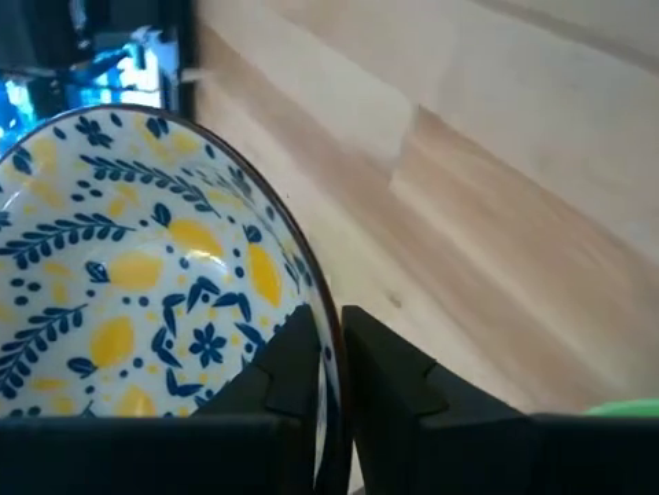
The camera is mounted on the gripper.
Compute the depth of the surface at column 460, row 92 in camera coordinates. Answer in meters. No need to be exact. About 0.18 meters.
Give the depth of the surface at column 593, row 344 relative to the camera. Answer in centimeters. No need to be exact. 16 centimeters, roughly.
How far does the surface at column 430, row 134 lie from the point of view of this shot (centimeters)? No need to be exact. The surface at column 430, row 134 sits about 20 centimeters away.
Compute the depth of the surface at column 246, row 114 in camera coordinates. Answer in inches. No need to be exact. 15 inches from the camera.
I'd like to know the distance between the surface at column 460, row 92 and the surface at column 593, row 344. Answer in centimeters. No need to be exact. Around 10 centimeters, point to point.
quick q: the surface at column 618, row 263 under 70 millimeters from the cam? No
